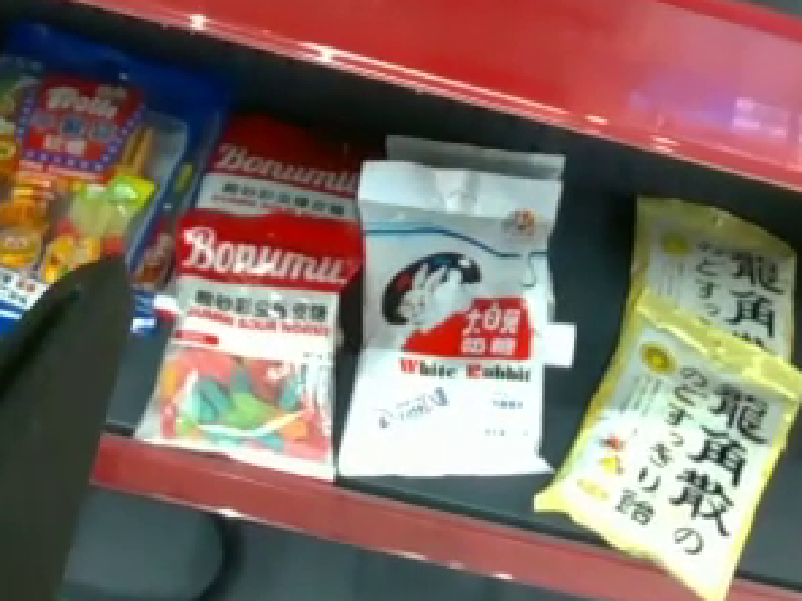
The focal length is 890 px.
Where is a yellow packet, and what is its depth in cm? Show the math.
Location: (678, 448)
Opposite edges: (591, 405), (761, 488)
Size in the image = √((761 − 591)² + (488 − 405)²) = 189 px
Real size ≈ 12.7 cm
Depth = focal length × real size ÷ size in the image = 890 × 12.7 ÷ 189 = 59.8 cm
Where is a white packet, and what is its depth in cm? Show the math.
Location: (453, 223)
Opposite edges: (443, 476), (455, 167)
Size in the image = √((455 − 443)² + (476 − 167)²) = 309 px
Real size ≈ 21.7 cm
Depth = focal length × real size ÷ size in the image = 890 × 21.7 ÷ 309 = 62.5 cm
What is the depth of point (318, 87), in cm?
68.3
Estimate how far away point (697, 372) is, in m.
0.638
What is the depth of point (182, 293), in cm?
58.8
